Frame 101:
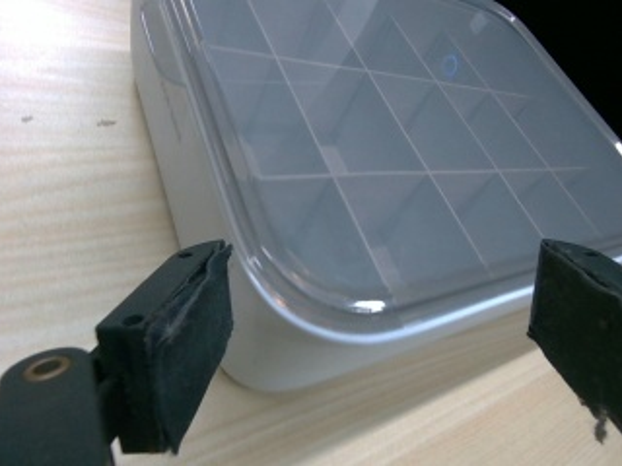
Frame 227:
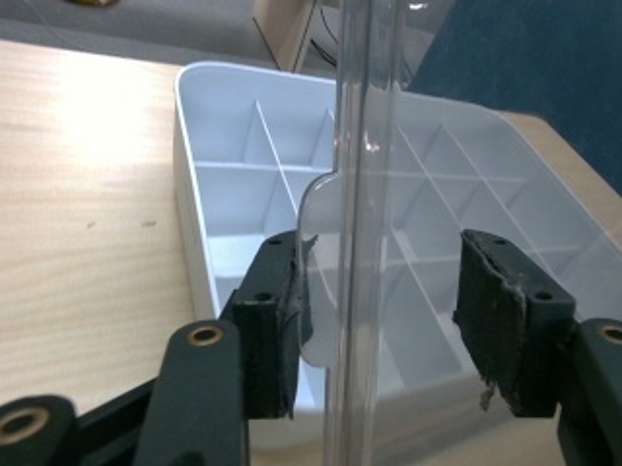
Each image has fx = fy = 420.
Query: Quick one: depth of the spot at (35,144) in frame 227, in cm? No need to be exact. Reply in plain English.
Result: Depth: 30 cm.
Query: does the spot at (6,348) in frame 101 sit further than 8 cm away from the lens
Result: yes
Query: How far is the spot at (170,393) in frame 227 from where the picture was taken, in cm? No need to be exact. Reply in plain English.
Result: It's 6 cm away.
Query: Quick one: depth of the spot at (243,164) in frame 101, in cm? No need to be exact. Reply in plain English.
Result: Approximately 14 cm.
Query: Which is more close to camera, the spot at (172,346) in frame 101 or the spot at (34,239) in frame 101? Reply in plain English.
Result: Closer: the spot at (172,346) in frame 101
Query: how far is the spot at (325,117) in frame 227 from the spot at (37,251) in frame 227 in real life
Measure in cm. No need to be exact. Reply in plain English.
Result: Roughly 22 cm in a straight line.
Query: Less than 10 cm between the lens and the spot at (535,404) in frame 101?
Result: no
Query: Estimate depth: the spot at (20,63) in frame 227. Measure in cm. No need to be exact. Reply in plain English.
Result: The spot at (20,63) in frame 227 sits about 35 cm away.
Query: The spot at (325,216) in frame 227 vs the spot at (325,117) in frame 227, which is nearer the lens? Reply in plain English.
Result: The spot at (325,216) in frame 227.
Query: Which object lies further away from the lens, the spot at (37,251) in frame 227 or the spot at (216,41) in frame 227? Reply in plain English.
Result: It's the spot at (216,41) in frame 227.
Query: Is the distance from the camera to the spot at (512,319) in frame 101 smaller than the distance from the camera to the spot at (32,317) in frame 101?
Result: no
